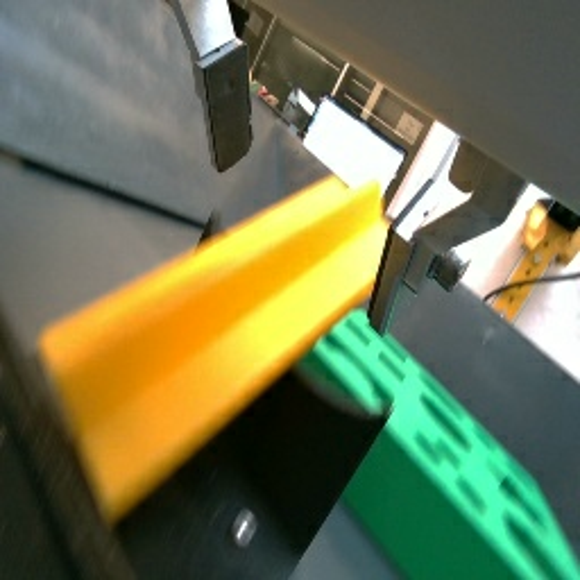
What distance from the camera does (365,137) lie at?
226.6 centimetres

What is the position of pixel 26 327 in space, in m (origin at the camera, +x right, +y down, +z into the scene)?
(-0.122, 0.013, 0.166)

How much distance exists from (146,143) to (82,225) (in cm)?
13.8

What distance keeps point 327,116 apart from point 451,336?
2.096 meters

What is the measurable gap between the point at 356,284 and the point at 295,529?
9.0 cm

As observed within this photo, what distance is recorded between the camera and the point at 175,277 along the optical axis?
0.414ft

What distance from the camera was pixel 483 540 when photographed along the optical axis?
0.638 ft

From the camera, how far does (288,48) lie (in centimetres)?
365.1

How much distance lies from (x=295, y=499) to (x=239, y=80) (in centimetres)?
14.2

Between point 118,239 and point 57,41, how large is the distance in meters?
0.145

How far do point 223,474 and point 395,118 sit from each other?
358.6 cm

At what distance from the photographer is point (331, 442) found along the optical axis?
157mm

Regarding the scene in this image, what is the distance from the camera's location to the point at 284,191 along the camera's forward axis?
669mm

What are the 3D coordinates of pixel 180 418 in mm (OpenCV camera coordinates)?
(-32, 30, 109)

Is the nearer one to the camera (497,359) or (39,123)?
(39,123)

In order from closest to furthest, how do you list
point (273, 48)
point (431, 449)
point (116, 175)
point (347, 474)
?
point (347, 474) → point (431, 449) → point (116, 175) → point (273, 48)

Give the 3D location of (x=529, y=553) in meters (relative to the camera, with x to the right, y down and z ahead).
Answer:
(0.170, 0.137, 0.243)

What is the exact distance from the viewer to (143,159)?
1.219 ft

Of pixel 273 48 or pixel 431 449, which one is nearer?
pixel 431 449

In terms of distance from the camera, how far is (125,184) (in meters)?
0.346

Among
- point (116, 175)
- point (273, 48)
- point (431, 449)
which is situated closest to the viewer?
point (431, 449)

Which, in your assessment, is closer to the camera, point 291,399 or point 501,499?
point 291,399

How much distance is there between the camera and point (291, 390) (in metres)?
0.166
